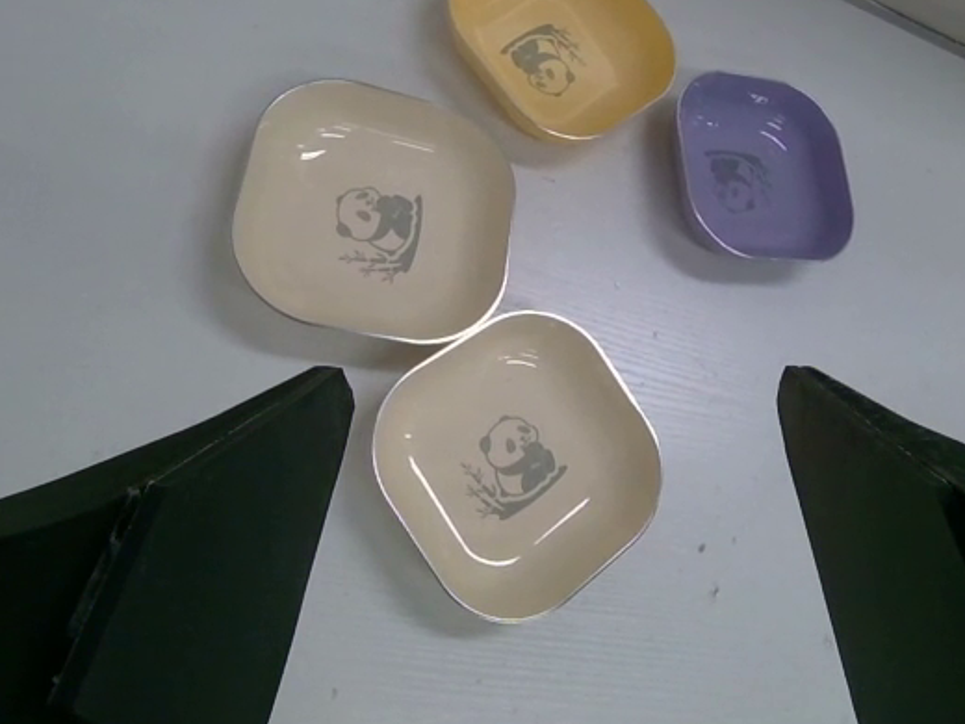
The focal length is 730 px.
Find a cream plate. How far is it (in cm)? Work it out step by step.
Position in the image: (516, 450)
Opposite edges: (443, 349), (594, 575)
Size in pixels = √((594 - 443)² + (575 - 349)²) = 272 px
Physical size ≈ 14.8 cm
Distance from the camera = focal length × physical size / size in pixels = 730 × 14.8 / 272 = 39.7 cm
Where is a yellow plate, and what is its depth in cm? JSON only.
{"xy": [553, 23], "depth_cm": 50.7}
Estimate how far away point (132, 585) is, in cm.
8.0
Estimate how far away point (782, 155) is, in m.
0.555
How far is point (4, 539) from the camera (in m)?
0.065
